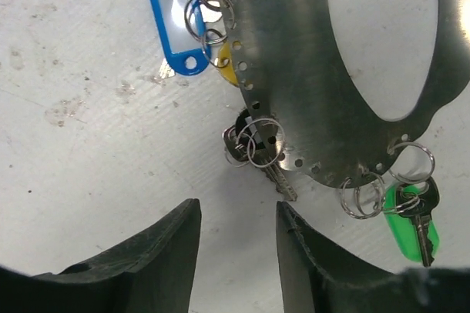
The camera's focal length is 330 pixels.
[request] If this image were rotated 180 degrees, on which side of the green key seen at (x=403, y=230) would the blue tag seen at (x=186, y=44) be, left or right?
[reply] right
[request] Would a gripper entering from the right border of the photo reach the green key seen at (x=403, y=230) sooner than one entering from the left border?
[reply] yes
